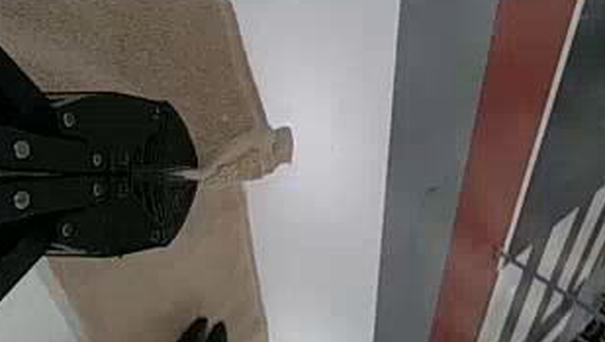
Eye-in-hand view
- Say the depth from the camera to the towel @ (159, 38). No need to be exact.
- 0.3 m
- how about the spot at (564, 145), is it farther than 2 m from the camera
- yes
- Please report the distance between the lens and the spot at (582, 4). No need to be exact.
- 2.4 m
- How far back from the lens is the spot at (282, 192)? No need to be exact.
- 0.5 m
